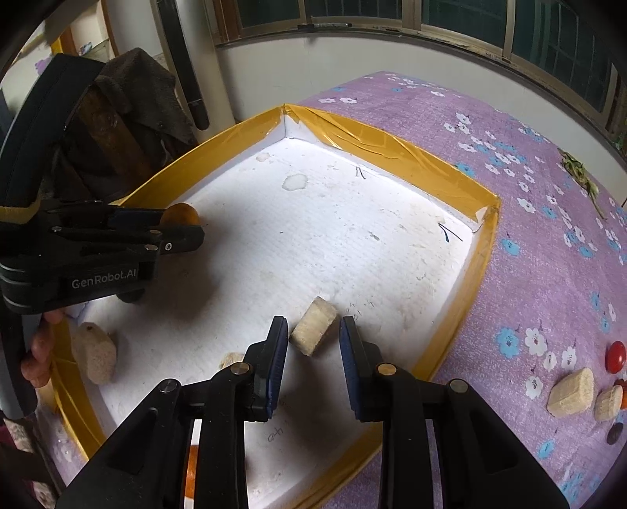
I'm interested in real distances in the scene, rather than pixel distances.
The direct distance between the spot at (313,179) and the spot at (474,381) works out to 19.9 cm.
Between the spot at (379,191) and the spot at (389,242), the distance is 5.3 cm.
Measured point to point, the spot at (264,67) and the spot at (204,109) are 50.7 cm apart.
The spot at (145,157) has a depth from the camera of 67.0 cm.
